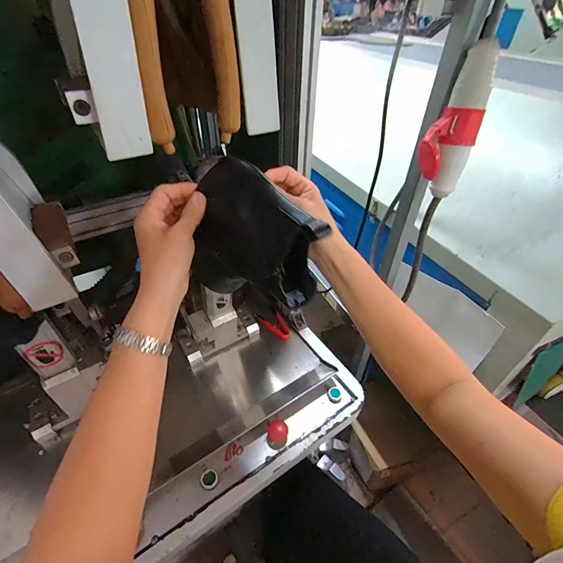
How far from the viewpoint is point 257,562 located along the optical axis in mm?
589

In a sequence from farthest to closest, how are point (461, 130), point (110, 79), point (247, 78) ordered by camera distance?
point (461, 130) → point (247, 78) → point (110, 79)

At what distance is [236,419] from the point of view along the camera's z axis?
0.783 meters

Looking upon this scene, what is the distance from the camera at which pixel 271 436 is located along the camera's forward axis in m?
0.615

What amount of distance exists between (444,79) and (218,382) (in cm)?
74.5

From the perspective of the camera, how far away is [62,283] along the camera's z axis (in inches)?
14.52

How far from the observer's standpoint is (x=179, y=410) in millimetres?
743

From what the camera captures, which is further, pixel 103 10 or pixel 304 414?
pixel 304 414

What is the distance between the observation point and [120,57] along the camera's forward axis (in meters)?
0.276

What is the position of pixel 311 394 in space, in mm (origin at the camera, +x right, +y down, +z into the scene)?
(64, 245, 682)

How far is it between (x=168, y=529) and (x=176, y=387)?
0.962 feet

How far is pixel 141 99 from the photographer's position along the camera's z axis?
0.993 ft

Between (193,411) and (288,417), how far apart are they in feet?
0.813

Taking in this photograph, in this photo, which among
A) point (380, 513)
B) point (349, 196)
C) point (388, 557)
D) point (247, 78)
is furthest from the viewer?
point (380, 513)

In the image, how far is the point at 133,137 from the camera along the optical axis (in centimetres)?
31.5

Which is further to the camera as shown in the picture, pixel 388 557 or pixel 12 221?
pixel 388 557

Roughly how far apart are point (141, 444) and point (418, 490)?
136.8 cm

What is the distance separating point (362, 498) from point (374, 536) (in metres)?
0.758

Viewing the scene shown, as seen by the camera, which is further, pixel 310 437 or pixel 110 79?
pixel 310 437

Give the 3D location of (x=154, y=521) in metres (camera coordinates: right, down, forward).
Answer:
(-0.206, 0.390, 0.511)

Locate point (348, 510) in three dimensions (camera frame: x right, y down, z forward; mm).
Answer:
(130, 443, 609)

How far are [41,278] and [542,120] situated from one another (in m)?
1.048

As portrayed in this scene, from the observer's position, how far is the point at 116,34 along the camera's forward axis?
26.6cm
